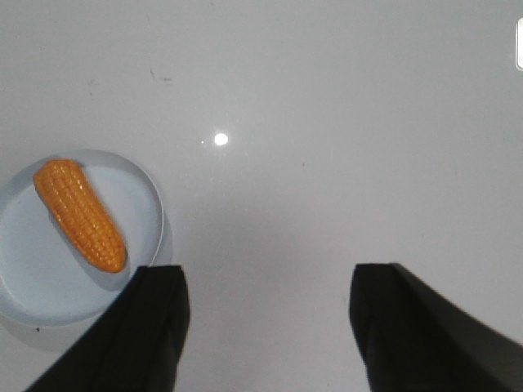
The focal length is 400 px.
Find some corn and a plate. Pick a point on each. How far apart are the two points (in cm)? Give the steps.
Corn: pixel (64, 189), depth ≈ 38.6 cm
Plate: pixel (50, 286), depth ≈ 39.1 cm
Gap in the image plane ≈ 9.4 cm
Depth gap = 39.1 - 38.6 = 0.5 cm
Total distance = √(gap in the image plane² + depth gap²) = √(9.4² + 0.5²) = 9.4 cm
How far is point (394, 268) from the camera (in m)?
0.106
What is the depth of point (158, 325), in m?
0.086
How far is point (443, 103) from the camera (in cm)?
47.2
